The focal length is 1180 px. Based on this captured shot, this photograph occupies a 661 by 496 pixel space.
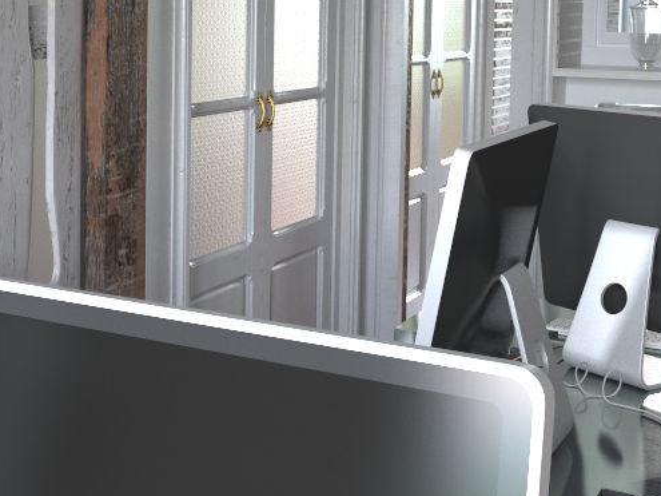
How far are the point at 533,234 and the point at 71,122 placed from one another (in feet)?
3.87

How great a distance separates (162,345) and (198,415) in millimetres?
48

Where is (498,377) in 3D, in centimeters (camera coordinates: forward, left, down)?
(67, -9, 7)

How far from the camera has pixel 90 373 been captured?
77 cm

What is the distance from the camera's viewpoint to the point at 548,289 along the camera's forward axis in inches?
98.2

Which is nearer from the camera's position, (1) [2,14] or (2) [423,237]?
(1) [2,14]

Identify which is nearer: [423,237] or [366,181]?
[366,181]

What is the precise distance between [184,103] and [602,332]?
1239 mm

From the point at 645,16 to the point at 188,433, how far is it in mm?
3399

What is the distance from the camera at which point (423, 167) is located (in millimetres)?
4912

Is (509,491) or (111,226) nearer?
(509,491)

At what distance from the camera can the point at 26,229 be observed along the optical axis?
256cm

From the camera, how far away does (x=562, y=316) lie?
269 centimetres

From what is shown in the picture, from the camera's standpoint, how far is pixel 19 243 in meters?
2.55

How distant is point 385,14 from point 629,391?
2.16m

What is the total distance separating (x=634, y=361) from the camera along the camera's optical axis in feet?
7.21

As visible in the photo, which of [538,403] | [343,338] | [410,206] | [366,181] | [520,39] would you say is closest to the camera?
[538,403]

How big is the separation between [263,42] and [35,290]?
2.77 meters

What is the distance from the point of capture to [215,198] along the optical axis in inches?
132

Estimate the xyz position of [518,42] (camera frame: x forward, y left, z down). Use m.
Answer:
(3.91, -0.62, -0.67)

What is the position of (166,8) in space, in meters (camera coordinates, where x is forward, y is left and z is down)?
(2.89, 0.41, -0.59)

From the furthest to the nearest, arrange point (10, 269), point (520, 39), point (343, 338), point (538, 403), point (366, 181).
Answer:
point (366, 181)
point (520, 39)
point (10, 269)
point (343, 338)
point (538, 403)

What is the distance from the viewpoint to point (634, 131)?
221 centimetres
